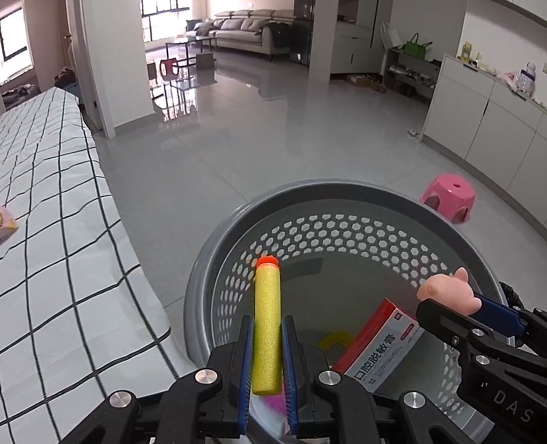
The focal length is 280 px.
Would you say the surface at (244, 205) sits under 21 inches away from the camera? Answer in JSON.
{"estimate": true}
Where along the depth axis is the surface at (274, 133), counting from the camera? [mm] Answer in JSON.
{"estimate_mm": 1925}
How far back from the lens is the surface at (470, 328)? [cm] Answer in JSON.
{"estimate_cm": 11.0}
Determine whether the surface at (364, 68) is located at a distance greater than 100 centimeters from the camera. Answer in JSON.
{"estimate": true}
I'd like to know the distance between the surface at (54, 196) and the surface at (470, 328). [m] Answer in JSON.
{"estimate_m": 0.337}
